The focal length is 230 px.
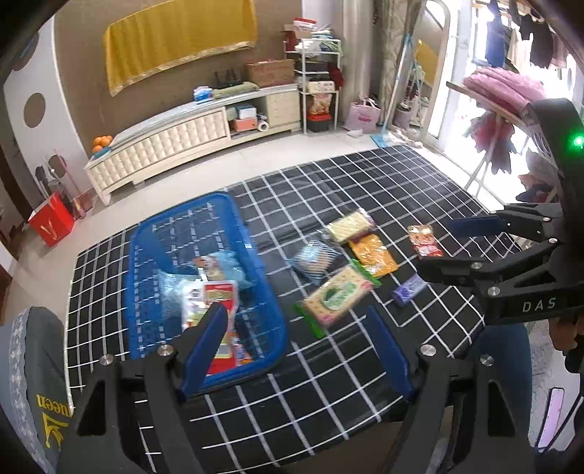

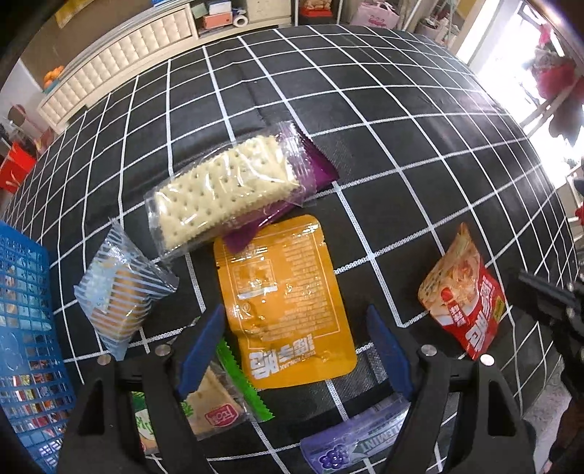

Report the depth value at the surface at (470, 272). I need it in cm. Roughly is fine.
12

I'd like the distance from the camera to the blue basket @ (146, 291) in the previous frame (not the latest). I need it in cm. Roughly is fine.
26

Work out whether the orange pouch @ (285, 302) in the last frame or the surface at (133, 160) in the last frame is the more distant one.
surface at (133, 160) in the last frame

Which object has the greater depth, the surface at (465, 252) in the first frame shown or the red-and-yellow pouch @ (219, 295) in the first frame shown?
surface at (465, 252) in the first frame shown

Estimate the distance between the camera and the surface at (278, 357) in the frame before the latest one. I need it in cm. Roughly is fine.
18

